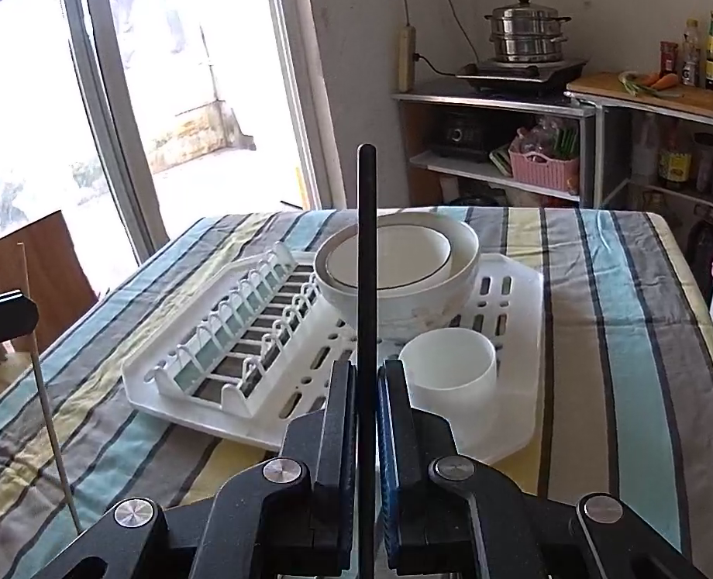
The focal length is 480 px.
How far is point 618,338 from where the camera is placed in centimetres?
40.0

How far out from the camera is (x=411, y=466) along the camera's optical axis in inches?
3.30

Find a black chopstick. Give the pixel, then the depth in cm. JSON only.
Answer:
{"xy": [366, 325], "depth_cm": 12.0}

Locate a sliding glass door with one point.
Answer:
(70, 8)

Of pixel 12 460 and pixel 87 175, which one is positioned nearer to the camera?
pixel 12 460

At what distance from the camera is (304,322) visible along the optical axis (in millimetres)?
479

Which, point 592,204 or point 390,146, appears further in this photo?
point 390,146

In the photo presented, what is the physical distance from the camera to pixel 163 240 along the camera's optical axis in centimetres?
134.4

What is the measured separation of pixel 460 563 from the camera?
7.0cm

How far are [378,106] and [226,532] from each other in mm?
1659

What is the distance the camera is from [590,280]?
481 millimetres

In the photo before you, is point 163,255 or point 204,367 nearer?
point 204,367

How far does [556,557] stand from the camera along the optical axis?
0.066m

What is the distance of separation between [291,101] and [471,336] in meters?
1.382

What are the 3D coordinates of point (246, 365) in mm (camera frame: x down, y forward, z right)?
(73, 444, -105)

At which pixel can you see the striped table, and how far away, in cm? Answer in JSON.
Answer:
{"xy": [621, 356], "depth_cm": 37.9}

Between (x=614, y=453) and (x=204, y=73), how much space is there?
3304mm

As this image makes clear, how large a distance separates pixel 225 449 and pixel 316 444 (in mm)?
312

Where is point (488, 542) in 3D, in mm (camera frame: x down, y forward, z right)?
(38, 63, 20)

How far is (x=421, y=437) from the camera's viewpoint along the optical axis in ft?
0.309
